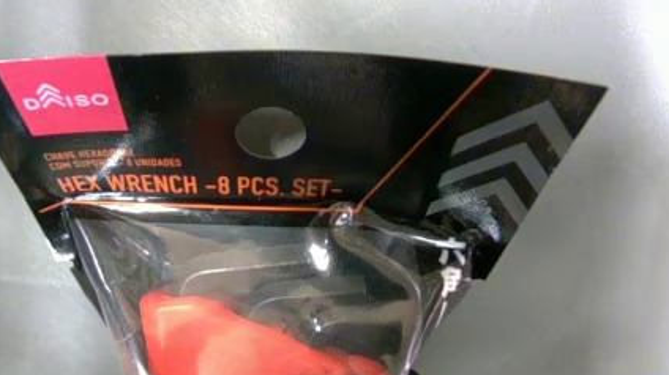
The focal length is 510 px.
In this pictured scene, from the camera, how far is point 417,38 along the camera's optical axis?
9.0cm

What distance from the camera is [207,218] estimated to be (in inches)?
2.84

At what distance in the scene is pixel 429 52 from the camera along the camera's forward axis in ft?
0.299

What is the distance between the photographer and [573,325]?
99 mm

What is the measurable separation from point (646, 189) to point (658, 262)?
0.54 inches

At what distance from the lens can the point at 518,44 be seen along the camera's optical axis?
0.092m

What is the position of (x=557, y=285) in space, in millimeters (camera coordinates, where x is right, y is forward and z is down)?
(41, 98, 18)

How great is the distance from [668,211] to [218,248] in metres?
0.079

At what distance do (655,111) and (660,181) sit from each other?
0.041ft

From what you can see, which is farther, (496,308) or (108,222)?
(496,308)

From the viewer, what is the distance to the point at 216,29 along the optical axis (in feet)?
0.289

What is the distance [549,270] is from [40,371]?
10.0 cm

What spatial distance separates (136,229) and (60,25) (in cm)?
4.1

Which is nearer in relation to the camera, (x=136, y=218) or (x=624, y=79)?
(x=136, y=218)

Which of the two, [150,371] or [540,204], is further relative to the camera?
[540,204]

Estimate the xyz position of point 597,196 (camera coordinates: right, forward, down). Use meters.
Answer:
(0.046, 0.096, 0.002)

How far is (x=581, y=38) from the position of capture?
9.2cm

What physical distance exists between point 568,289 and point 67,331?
0.314 feet

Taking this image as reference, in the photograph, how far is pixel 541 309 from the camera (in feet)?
0.322

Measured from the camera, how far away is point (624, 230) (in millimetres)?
97

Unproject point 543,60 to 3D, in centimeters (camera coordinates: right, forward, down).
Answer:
(3.5, 9.2, -2.1)
